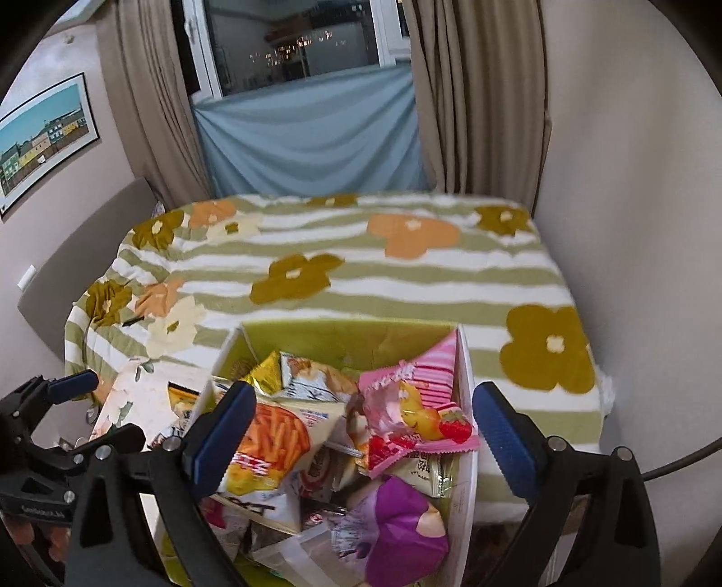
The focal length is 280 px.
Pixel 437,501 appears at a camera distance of 0.209 m.
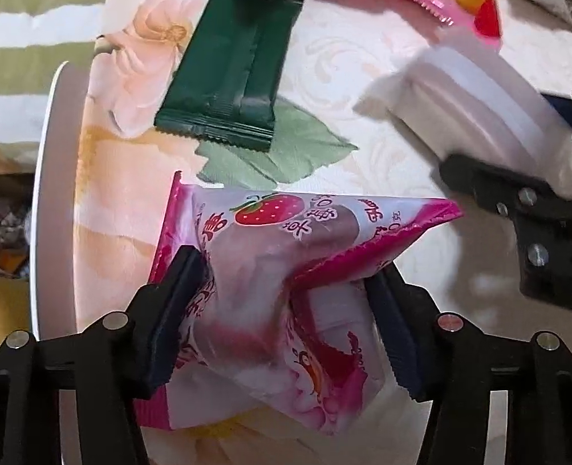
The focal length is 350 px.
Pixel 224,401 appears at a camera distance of 0.099 m.
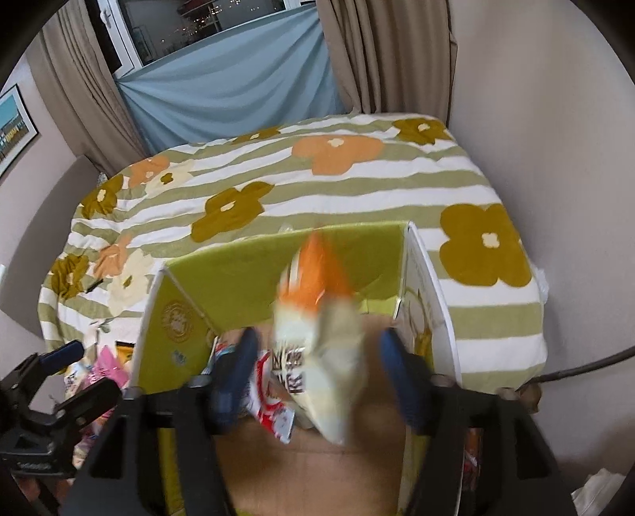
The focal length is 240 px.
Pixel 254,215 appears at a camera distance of 0.653 m.
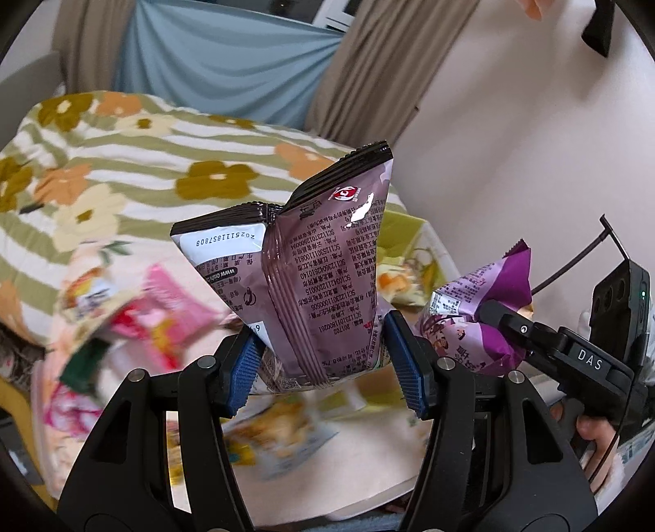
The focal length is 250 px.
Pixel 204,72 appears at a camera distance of 1.022 m.
